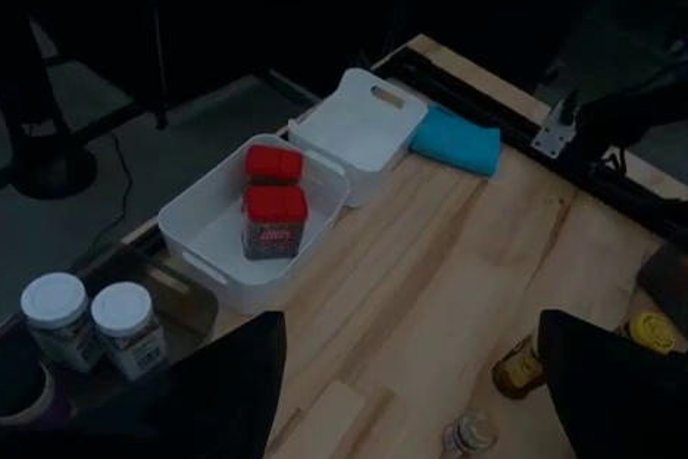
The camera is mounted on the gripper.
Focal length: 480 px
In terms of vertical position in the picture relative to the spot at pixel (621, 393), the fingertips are further up.
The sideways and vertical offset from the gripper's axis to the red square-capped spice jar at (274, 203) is 121mm left and 72mm down.
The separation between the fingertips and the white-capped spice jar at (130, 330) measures 343mm.
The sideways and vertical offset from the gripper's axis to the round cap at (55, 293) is 268mm left and 105mm down.
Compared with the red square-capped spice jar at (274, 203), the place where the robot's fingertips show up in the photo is lower.
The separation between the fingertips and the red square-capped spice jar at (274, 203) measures 435mm.
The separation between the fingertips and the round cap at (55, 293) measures 380mm.
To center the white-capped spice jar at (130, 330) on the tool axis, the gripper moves 207mm left and 133mm down.
